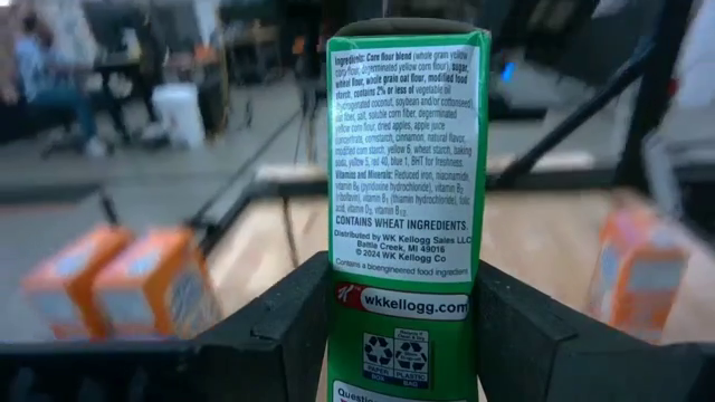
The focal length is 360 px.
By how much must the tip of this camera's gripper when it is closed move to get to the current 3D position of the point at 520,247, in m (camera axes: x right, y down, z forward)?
(0.224, 0.044, 0.421)

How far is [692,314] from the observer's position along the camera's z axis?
0.395m

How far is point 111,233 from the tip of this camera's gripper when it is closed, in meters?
0.311

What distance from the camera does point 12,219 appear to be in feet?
8.890

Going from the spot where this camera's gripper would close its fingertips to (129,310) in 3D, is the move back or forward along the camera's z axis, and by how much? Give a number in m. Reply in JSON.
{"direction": "forward", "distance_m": 0.160}

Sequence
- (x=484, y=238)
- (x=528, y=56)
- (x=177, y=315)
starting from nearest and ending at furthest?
(x=528, y=56) → (x=177, y=315) → (x=484, y=238)

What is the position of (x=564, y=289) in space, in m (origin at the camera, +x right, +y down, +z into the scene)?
(0.253, 0.106, 0.446)

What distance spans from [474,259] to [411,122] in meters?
0.036

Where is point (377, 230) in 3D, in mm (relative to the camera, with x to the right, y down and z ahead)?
(4, 6, 87)

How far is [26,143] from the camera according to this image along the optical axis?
4.464 metres

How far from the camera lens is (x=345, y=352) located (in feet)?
0.302

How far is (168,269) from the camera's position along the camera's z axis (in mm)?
285

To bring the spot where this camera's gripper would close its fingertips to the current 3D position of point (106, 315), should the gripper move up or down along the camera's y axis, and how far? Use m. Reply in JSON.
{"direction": "down", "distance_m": 0.067}

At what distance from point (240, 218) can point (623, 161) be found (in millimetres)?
706

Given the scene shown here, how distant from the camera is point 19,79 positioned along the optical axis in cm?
409.6

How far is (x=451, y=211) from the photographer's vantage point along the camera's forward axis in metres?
0.084

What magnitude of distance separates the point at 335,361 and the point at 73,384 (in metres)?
0.065

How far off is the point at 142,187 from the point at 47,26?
2.283 m

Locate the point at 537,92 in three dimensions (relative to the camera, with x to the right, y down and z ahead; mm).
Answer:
(542, -343, 1099)

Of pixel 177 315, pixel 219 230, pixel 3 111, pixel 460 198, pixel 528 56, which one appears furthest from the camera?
pixel 3 111

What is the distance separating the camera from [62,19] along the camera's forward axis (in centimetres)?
371.2

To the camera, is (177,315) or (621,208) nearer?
(177,315)

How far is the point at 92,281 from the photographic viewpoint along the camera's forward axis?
0.280 meters

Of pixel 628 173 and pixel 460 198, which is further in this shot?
pixel 628 173

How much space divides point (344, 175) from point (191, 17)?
5.484 metres

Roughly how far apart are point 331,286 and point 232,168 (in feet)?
11.297

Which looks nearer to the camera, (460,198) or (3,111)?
(460,198)
